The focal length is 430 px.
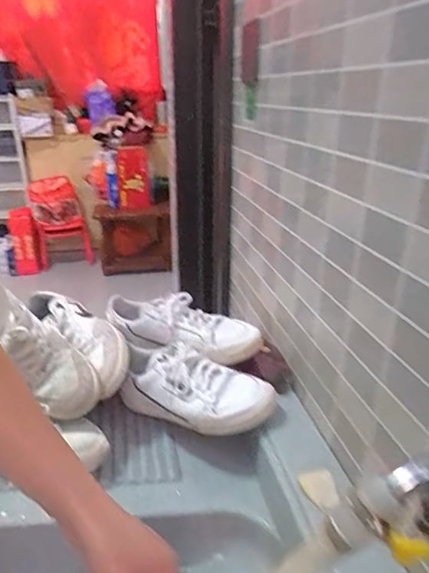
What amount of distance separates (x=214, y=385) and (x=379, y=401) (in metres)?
0.235

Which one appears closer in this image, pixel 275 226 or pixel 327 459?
pixel 327 459

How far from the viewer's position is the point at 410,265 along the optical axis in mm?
375

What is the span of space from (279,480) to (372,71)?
0.450 meters

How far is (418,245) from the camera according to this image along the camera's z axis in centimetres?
36.8

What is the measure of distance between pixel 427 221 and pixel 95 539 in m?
0.370

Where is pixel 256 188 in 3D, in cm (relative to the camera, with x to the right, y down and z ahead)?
(6.9, -16.3, 73.2)

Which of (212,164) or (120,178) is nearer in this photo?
(212,164)

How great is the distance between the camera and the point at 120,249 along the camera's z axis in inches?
108.91

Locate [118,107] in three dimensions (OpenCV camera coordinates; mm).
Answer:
(-563, -1049, 2541)

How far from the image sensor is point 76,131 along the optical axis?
2.669 m

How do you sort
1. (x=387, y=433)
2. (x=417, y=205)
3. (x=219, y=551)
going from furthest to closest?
(x=219, y=551) > (x=387, y=433) > (x=417, y=205)

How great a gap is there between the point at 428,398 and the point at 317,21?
39.3 centimetres

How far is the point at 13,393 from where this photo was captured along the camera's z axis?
1.230 feet

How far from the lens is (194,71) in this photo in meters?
1.308

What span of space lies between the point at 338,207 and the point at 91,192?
2.395 metres

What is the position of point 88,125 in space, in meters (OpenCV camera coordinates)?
(-0.777, -0.984, 2.648)

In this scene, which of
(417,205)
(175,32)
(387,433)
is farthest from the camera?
(175,32)

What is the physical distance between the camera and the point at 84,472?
0.368 meters

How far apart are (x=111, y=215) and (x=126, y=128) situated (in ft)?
1.659

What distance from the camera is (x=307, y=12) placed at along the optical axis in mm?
491

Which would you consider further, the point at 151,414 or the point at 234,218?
the point at 234,218

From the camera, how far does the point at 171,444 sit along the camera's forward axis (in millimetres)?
644
